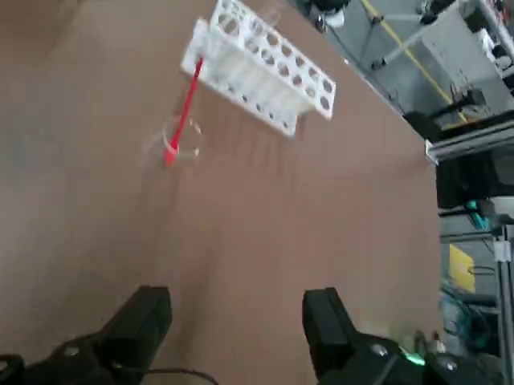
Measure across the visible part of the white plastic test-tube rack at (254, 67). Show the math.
Physical size ≈ 24.9 cm
Edge pixels: (196, 26), (331, 114)
Size in the image = sqrt((331 - 196)^2 + (114 - 26)^2) = 161 px
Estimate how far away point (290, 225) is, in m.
0.52
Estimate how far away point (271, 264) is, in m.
0.48
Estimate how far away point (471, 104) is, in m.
1.56
